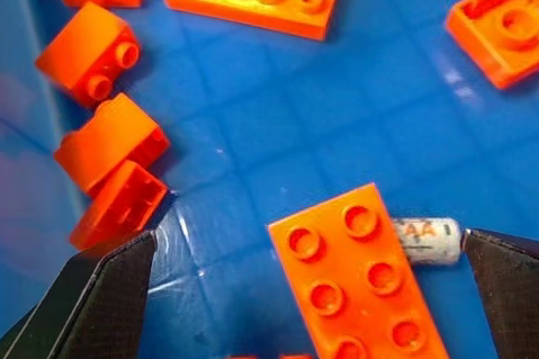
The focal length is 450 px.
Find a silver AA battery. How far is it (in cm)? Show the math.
Pixel: (430, 240)
Opposite edges: (427, 218), (427, 263)
Span in pixels = 263 - 218 = 45 px
True span ≈ 1.3 cm
Depth = focal length × true span / span in pixels = 450 × 1.3 / 45 = 13.0 cm
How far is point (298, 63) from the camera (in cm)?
15.6
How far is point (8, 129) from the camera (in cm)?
12.2
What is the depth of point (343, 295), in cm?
11.7
